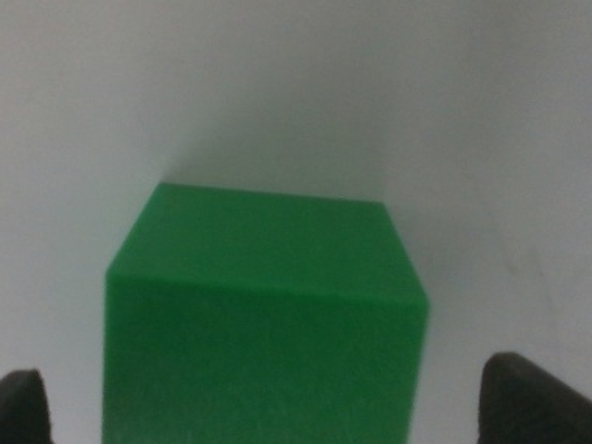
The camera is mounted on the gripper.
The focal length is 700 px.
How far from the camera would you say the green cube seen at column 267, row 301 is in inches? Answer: 4.2 inches.
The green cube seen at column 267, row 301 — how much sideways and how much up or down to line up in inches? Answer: Left by 0.1 inches, up by 0.9 inches.
